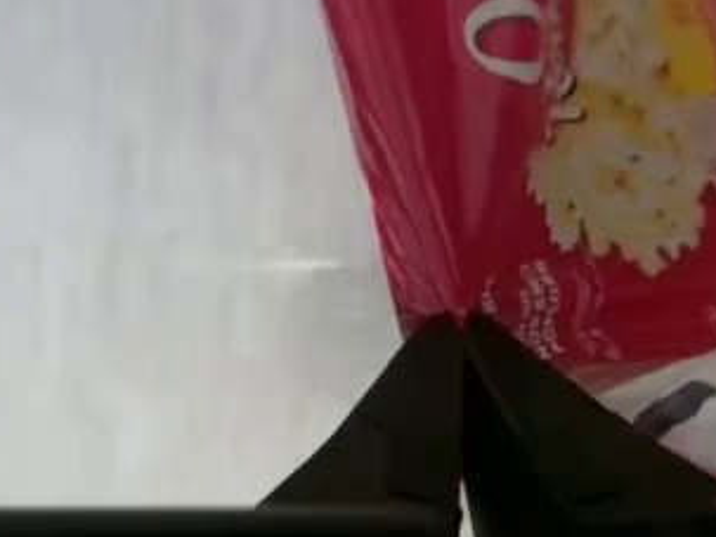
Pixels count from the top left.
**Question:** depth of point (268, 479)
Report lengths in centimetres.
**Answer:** Around 18.2 centimetres.

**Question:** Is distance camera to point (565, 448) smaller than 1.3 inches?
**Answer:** No.

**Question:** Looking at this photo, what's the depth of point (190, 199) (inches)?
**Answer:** Around 7.2 inches.

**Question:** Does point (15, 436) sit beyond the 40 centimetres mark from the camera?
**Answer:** No.

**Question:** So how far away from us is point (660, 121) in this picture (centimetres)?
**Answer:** Around 13.9 centimetres.

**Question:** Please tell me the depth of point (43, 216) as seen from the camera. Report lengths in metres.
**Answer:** Around 0.190 metres.

